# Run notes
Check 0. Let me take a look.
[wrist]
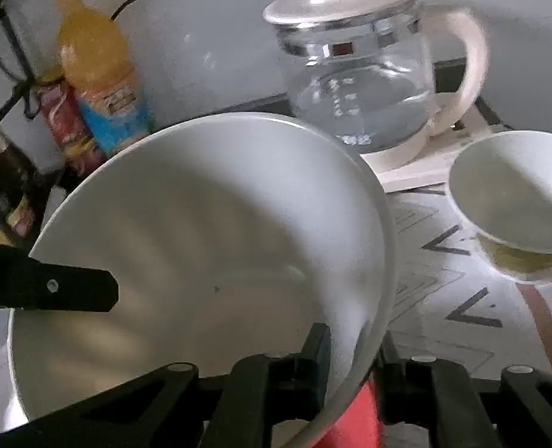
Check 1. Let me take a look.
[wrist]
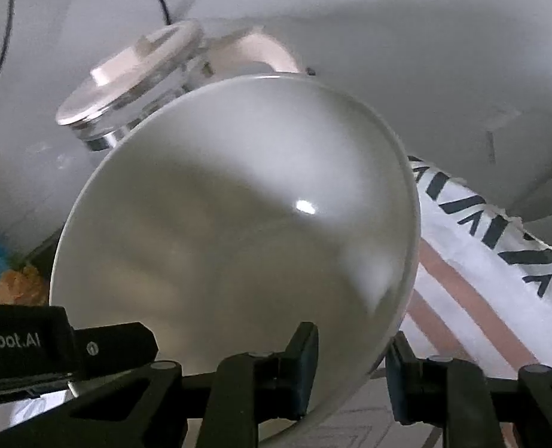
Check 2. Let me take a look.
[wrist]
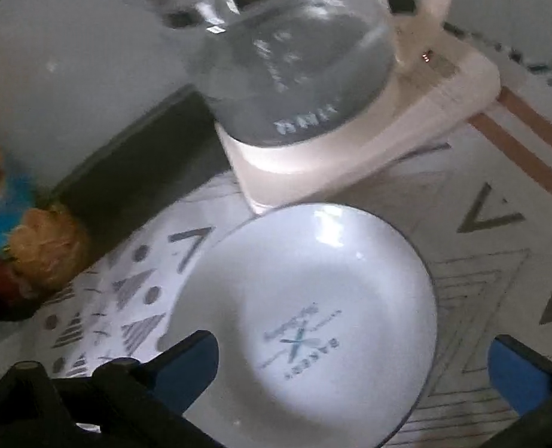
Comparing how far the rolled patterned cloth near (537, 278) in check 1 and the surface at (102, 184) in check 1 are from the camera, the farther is the rolled patterned cloth near (537, 278) in check 1.
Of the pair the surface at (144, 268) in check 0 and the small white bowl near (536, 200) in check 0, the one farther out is the small white bowl near (536, 200) in check 0.
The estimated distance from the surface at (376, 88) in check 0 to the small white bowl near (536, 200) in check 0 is 18.9cm.
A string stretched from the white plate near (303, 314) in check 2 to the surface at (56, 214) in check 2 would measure 26.7cm.
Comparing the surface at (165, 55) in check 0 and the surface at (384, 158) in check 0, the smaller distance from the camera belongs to the surface at (384, 158) in check 0.
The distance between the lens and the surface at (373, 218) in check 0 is 12.9cm.
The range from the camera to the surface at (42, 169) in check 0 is 64.9cm.
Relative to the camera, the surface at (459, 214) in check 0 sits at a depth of 31.1cm.
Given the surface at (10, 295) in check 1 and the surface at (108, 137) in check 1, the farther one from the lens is the surface at (10, 295) in check 1.
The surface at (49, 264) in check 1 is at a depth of 53.8cm.
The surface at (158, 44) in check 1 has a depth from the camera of 36.0cm.
